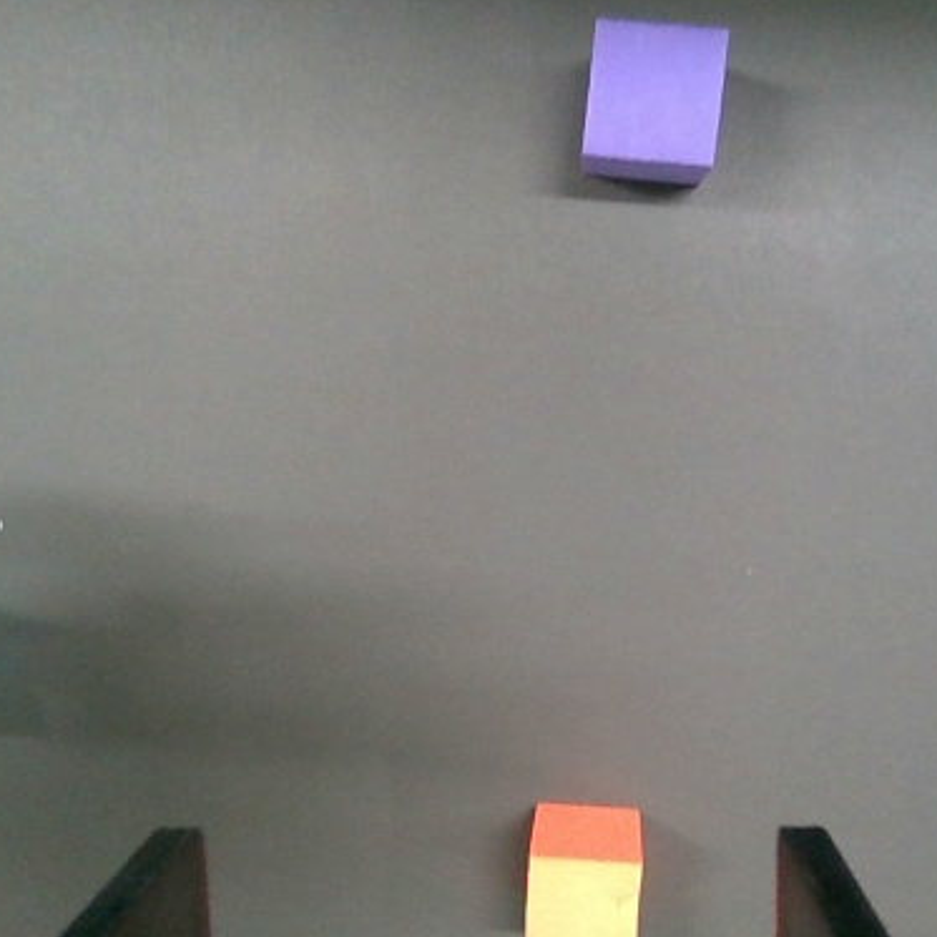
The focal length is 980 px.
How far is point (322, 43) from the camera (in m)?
0.50
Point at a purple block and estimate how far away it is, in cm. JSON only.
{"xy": [656, 89], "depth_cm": 43.6}
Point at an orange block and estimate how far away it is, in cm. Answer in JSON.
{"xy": [584, 898], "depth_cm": 51.2}
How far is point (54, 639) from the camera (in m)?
0.57
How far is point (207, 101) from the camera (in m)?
0.51
